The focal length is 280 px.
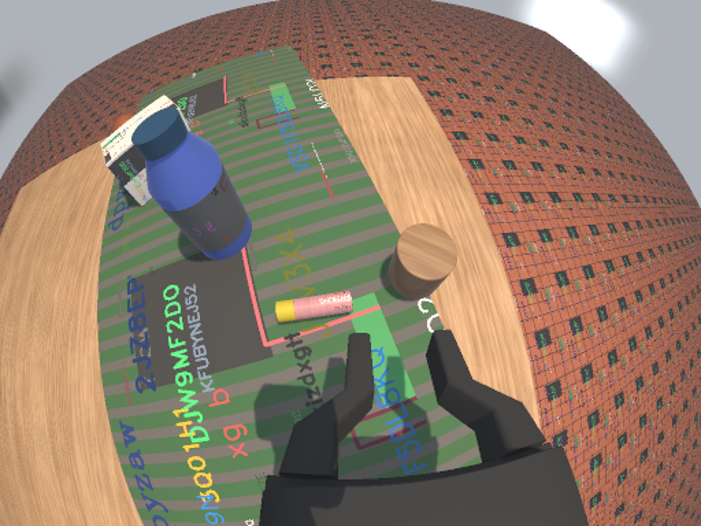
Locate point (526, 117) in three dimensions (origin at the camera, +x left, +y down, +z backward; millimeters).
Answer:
(-1133, -939, -1350)

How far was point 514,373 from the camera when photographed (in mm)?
168

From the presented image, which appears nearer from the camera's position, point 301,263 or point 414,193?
point 301,263

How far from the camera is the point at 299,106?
0.929 ft

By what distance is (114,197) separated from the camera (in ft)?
0.759

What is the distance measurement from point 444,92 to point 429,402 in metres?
1.738

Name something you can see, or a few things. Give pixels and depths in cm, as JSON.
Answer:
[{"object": "bottle", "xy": [192, 185], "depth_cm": 13.0}, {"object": "battery", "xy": [314, 306], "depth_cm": 17.3}, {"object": "cylinder", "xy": [422, 260], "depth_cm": 16.0}]

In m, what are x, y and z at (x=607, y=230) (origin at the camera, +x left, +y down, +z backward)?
(-1.363, -0.171, -1.008)

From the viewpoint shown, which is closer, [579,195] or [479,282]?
[479,282]

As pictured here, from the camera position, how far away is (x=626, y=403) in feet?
2.141

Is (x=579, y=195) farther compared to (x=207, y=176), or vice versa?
(x=579, y=195)

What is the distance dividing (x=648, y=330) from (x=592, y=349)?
546 millimetres

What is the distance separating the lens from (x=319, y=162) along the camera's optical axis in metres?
0.243

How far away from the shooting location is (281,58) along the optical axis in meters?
0.347

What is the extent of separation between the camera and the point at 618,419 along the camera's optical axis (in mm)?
629

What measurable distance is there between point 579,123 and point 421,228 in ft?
7.849

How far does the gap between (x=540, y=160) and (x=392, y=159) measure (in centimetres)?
142.5

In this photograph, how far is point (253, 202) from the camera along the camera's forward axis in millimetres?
224
